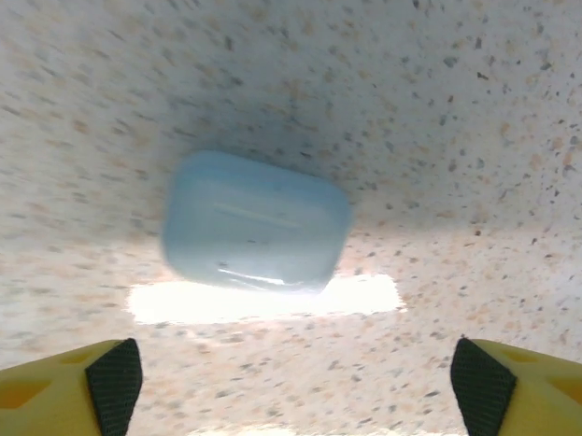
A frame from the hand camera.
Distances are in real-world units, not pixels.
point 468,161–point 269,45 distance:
78 mm
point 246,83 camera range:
120 mm
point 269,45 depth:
117 mm
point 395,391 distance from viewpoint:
151 mm
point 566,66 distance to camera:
120 mm
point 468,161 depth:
127 mm
